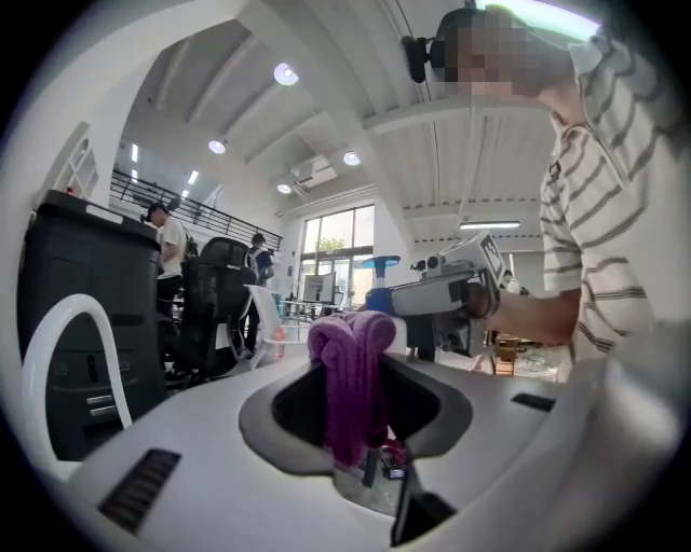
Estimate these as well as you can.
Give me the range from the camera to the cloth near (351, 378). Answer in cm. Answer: Roughly 7.9 cm from the viewpoint.
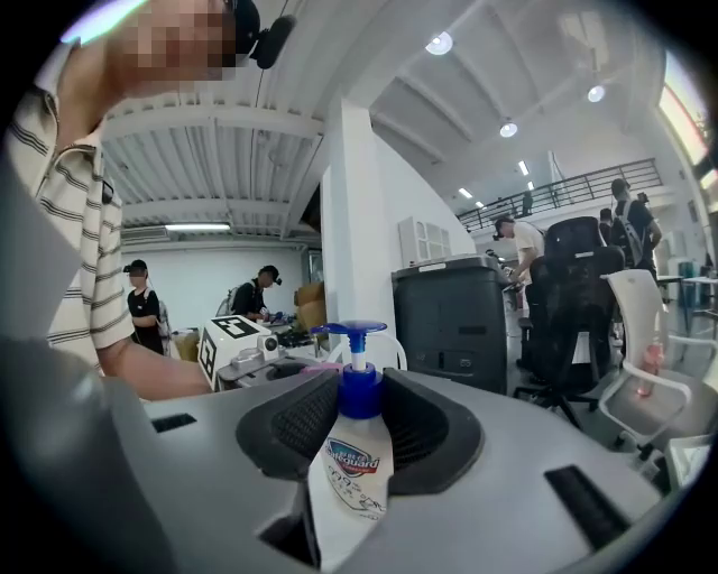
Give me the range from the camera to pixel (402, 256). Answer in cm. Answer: Roughly 219.5 cm from the viewpoint.
